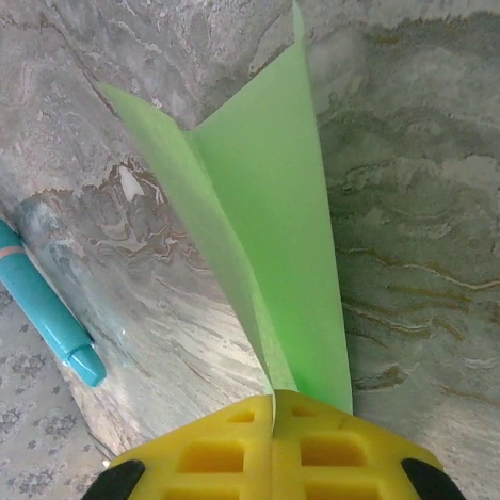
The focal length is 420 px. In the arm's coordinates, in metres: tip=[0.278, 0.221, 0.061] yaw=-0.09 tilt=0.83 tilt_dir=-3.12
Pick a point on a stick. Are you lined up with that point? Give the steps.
Stick: pixel (32, 299)
Going straight down, the gripper lands at: (389, 321)
Gap right in the picture: about -0.356 m
Gap up in the picture: about -0.158 m (measured in the arm's xy plane; from this camera angle, the point appears above the landing spot)
Picture right, in the arm's axes = (cos(yaw), sin(yaw)) = (cos(-0.09), sin(-0.09)) = (0.996, -0.090)
Picture up, in the arm's axes = (-sin(yaw), cos(yaw)) = (0.090, 0.996)
Move = gap right * picture right + gap up * picture up = -0.356 * (0.996, -0.090) + (-0.158) * (0.090, 0.996) = (-0.369, -0.125) m
Goal = tip + move = (0.278, 0.221) + (-0.369, -0.125) = (-0.091, 0.096) m
Length of the move = sqrt((-0.369)^2 + (-0.125)^2) = 0.390 m
Lined up (within 0.02 m)? 0.390 >= 0.02, so no
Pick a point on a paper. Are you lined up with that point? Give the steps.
Paper: pixel (277, 234)
Going straight down, the gripper lands at: (389, 321)
Gap right in the picture: about -0.036 m
Gap up in the picture: about 0.020 m
Picture right, in the arm's axes = (cos(yaw), sin(yaw)) = (cos(-0.09), sin(-0.09)) = (0.996, -0.090)
Picture up, in the arm's axes = (-sin(yaw), cos(yaw)) = (0.090, 0.996)
Move = gap right * picture right + gap up * picture up = -0.036 * (0.996, -0.090) + 0.020 * (0.090, 0.996) = (-0.034, 0.023) m
Goal = tip + move = (0.278, 0.221) + (-0.034, 0.023) = (0.244, 0.244) m
Length of the move = sqrt((-0.034)^2 + 0.023^2) = 0.041 m
Lined up (within 0.02 m)? 0.041 >= 0.02, so no
